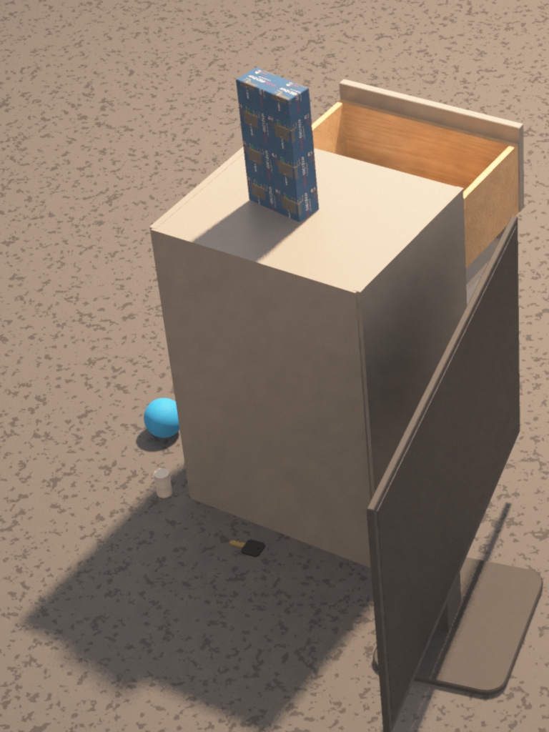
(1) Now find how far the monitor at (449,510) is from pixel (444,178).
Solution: roughly 0.56 metres
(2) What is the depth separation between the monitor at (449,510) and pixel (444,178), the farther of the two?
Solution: roughly 0.37 metres
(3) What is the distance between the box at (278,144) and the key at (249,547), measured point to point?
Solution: roughly 0.57 metres
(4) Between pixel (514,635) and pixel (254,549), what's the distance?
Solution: roughly 0.38 metres
